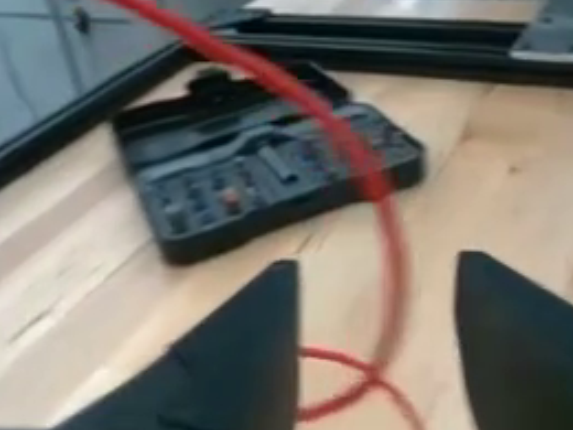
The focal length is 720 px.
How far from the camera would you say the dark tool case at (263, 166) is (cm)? 41.4
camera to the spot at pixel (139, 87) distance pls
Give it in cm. 57.7
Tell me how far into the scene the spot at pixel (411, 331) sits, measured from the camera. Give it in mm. 312
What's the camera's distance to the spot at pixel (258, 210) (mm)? 381
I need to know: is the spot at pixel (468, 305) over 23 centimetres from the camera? no
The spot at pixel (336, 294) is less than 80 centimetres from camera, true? yes
